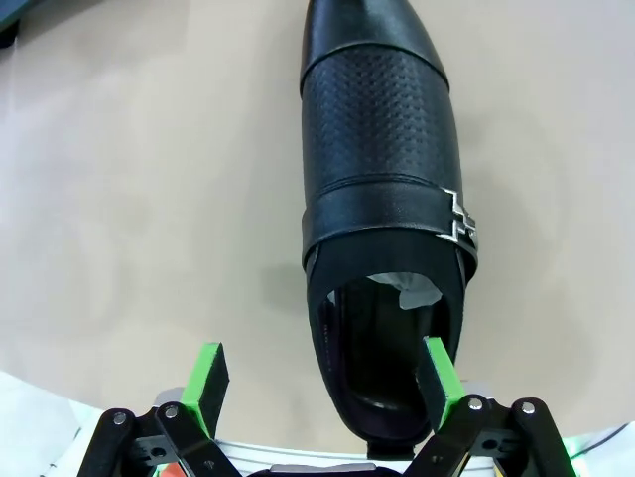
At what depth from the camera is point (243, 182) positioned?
0.233 m

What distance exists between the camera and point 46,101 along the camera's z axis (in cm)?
24.2

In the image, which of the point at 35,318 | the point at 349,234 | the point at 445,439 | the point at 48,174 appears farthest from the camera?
the point at 35,318

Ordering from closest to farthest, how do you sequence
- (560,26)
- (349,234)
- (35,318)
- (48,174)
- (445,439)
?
(445,439), (349,234), (560,26), (48,174), (35,318)

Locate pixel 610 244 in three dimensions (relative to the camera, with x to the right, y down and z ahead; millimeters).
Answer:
(216, -1, 201)

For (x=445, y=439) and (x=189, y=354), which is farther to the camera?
(x=189, y=354)

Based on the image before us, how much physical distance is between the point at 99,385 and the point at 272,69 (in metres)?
0.344

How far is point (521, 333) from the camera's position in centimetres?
22.9

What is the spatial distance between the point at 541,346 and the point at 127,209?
13.24 inches

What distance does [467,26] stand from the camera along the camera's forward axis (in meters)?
0.185

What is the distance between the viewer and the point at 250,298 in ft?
0.833

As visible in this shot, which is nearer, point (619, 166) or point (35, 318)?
point (619, 166)

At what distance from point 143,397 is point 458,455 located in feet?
1.060

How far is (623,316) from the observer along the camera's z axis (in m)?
0.211

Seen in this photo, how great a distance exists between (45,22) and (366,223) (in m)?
0.360

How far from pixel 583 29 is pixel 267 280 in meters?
0.295

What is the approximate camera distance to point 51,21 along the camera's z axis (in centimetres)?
22.2

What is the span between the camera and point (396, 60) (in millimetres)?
159

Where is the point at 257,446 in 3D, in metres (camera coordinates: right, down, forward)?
(-0.055, 0.183, 0.290)

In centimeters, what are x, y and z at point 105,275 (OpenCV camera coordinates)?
(-18.3, 2.6, 27.2)

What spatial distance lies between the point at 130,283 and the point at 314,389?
0.173 meters

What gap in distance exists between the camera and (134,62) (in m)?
0.223

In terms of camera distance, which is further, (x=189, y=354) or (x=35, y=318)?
(x=35, y=318)
